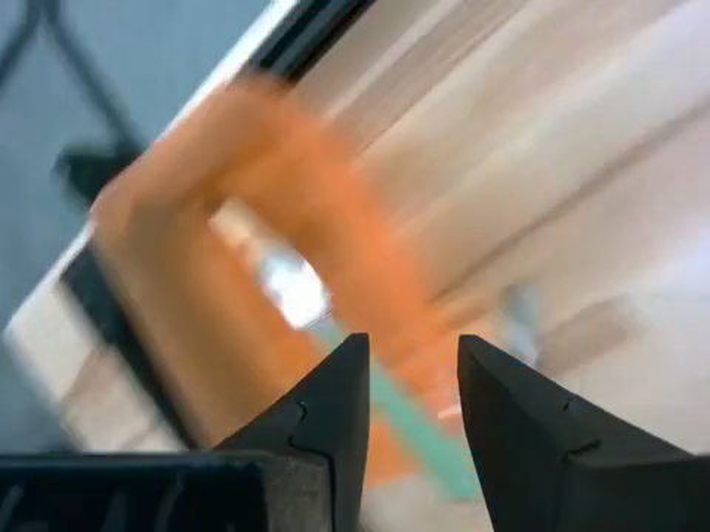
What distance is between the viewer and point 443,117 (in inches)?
9.29

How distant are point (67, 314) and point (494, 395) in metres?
0.38

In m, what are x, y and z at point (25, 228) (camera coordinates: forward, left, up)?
(1.629, 1.099, 0.126)

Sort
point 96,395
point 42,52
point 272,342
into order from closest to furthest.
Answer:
point 272,342, point 96,395, point 42,52

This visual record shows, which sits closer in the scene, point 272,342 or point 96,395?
point 272,342

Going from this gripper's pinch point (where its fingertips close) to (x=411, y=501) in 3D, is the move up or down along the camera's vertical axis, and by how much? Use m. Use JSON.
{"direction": "down", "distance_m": 0.120}

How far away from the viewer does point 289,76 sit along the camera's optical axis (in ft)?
0.83

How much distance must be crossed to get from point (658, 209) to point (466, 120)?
9.6 cm

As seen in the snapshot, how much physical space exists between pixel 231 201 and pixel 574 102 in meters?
0.19

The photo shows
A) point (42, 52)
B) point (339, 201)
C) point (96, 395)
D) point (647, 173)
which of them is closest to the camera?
point (647, 173)

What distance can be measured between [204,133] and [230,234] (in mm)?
87

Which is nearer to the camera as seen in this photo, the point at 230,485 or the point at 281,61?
the point at 230,485

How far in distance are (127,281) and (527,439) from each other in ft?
0.77

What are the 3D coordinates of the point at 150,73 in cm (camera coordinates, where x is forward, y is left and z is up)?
(130.6, 55.0, 51.9)

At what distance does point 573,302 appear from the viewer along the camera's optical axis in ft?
0.75

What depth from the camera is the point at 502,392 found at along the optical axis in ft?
0.25

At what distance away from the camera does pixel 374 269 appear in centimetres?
26.4

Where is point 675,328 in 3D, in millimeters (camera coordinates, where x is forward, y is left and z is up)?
(213, -147, -29)

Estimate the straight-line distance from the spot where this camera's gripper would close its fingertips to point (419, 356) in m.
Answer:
0.16

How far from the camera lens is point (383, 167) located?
25.2 centimetres

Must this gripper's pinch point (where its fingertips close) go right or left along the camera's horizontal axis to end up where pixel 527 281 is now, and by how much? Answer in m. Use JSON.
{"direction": "right", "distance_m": 0.072}

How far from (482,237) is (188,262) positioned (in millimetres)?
171

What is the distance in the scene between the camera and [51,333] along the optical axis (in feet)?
1.25

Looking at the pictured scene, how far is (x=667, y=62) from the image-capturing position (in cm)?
19.7

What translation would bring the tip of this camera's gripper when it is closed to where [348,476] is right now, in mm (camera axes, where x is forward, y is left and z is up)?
(-39, 15, -11)

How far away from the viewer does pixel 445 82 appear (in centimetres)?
23.3

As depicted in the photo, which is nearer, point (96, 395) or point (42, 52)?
point (96, 395)
